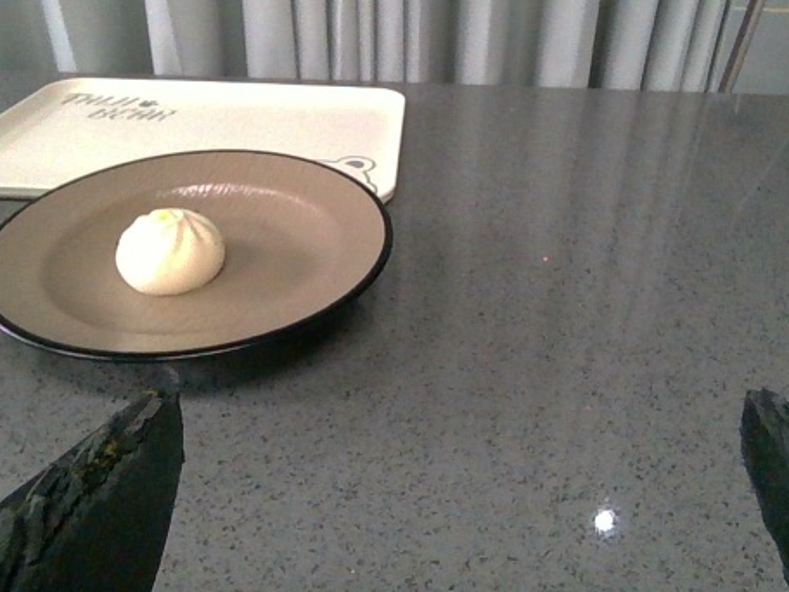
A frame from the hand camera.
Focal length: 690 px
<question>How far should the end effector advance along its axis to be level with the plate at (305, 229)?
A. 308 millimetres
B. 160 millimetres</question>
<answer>A.</answer>
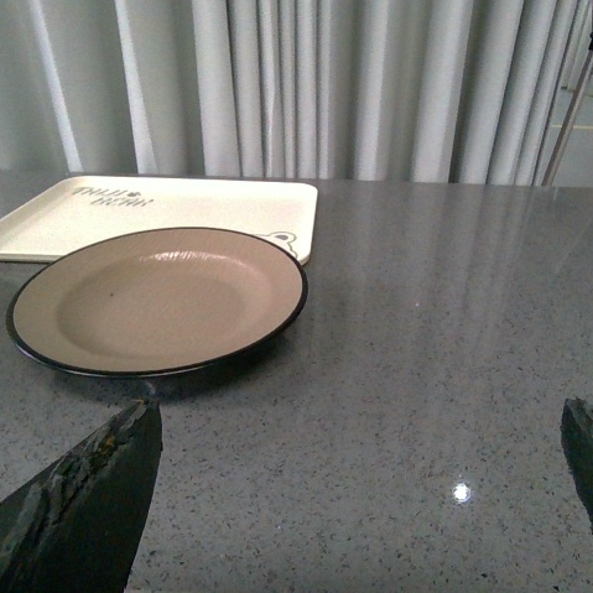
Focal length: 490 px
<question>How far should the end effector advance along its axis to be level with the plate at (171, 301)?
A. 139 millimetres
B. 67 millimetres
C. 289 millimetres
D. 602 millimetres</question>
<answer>C.</answer>
